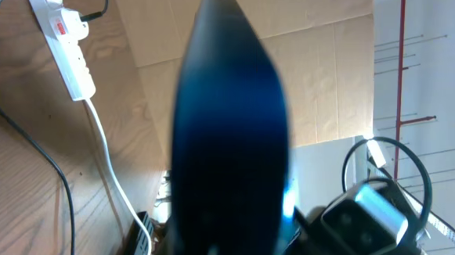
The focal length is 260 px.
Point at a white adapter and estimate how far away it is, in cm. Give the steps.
Location: (65, 30)
Opposite edges: (49, 47), (88, 30)
Apparent size = √((88 - 49)² + (47 - 30)²) = 43 px
Physical size ≈ 7.0 cm
Distance = focal length · physical size / apparent size = 260 · 7.0 / 43 = 42.3 cm
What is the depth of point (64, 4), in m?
0.52
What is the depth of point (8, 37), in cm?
35.1
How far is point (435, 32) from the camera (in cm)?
270.3
